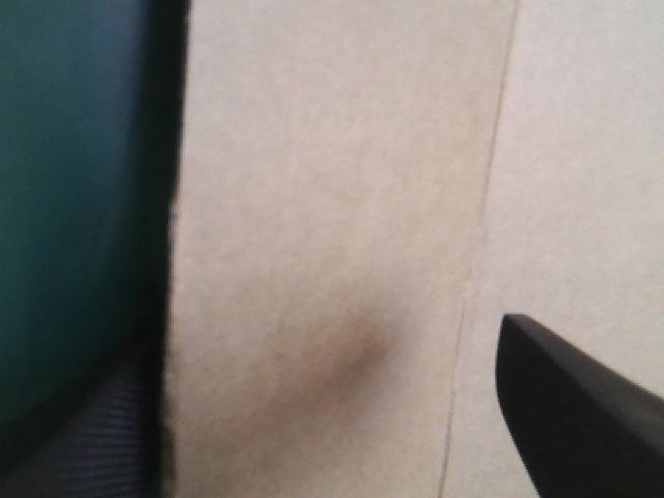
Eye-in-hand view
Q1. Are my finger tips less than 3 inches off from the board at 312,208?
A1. Yes

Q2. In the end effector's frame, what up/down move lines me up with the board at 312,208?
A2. 1.3 inches up

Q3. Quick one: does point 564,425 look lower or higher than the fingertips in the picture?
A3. Lower

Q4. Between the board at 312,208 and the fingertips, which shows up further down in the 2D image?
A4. The fingertips

